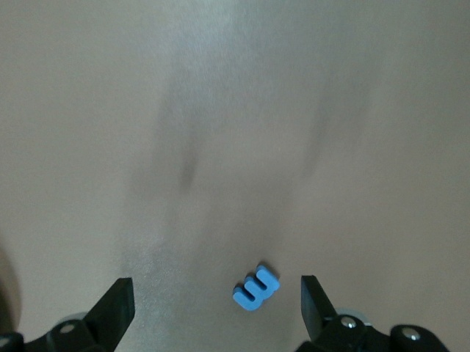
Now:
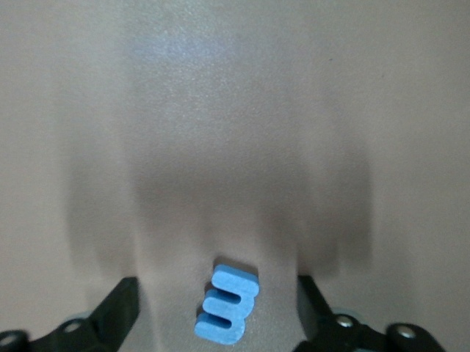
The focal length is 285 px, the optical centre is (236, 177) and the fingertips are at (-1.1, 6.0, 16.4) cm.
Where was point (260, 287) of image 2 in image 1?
[279, 285]
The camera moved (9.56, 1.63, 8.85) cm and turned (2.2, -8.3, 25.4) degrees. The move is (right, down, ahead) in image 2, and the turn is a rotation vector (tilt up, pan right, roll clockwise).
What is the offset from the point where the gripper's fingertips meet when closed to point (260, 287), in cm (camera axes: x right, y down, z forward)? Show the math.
Match in image 1: (279, 285)
Lens distortion: small
Corrected for the turn = (279, 285) rotated by (-2.2, 8.3, -25.4) degrees = (370, 262)
Shift in x = 370 - 260 = 110 px
Pixels from centre = 370 - 236 = 134 px
Depth = (focal length * move right - pixels from centre * move ahead) / shift = (285 * 9.56 - 134 * 8.85) / 110 = (2724.6 - 1185.9) / 110 = 1538.7 / 110 = 14.0 cm
Right of the camera = (x - centre x) * depth / focal length = (260 - 236) * 14.0 / 285 = 1.2 cm
Down from the camera = (y - centre y) * depth / focal length = (287 - 177) * 14.0 / 285 = 5.4 cm
From the fingertips = (right, down, depth) - fingertips = (1.2, 5.4, 14.0) - (-1.1, 6.0, 16.4) = (2.3, -0.6, -2.4) cm
Would closing now pinch that exact spot? maybe
